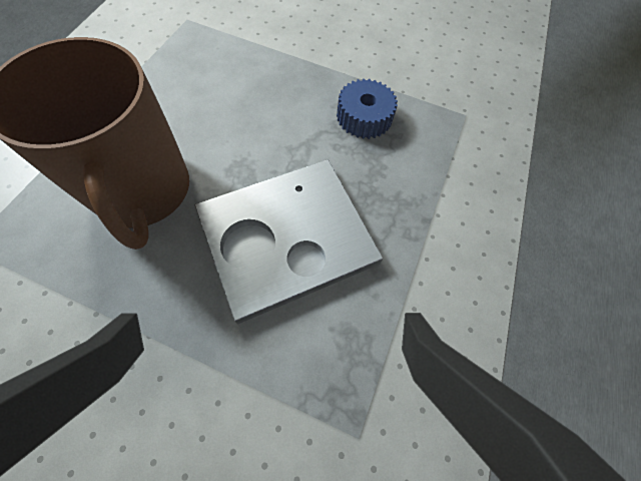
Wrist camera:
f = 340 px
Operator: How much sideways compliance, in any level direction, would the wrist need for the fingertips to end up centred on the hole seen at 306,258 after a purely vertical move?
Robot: 7.6 cm
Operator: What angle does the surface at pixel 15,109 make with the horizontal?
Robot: 89°
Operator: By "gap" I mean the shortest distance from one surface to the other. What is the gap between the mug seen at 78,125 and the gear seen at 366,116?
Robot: 15.0 cm
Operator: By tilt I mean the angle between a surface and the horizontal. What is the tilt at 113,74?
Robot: 89°
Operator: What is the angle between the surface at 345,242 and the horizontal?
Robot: 0°
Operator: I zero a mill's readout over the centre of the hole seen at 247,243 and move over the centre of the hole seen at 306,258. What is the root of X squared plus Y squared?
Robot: 4.8 cm
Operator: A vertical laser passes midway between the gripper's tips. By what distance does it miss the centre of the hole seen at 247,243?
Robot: 9.3 cm
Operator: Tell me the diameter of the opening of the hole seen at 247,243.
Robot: 4.3 cm
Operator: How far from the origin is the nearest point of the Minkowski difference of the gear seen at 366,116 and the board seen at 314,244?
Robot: 4.6 cm
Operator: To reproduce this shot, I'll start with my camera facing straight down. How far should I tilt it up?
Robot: 24°
